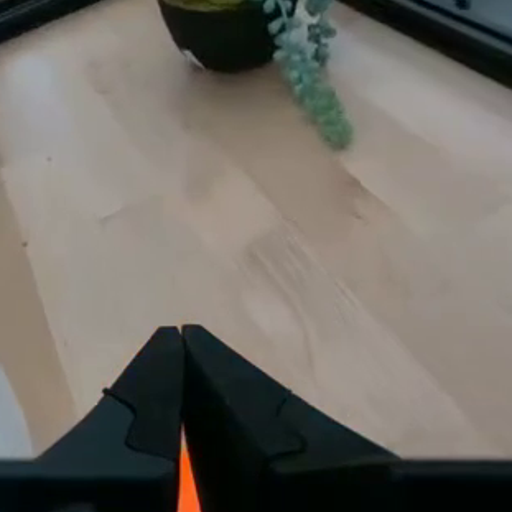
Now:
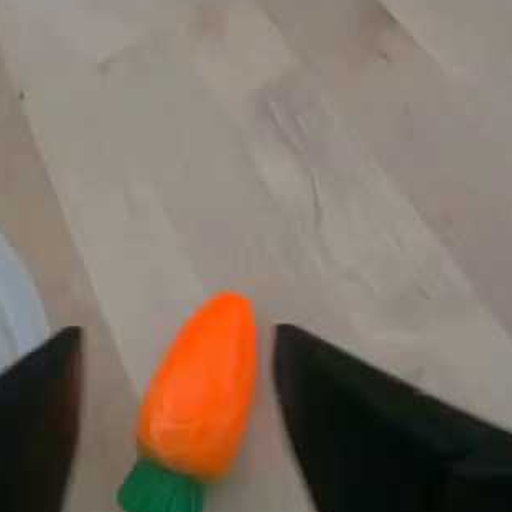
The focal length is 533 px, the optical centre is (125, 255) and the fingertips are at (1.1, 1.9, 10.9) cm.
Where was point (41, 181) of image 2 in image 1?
[37, 317]
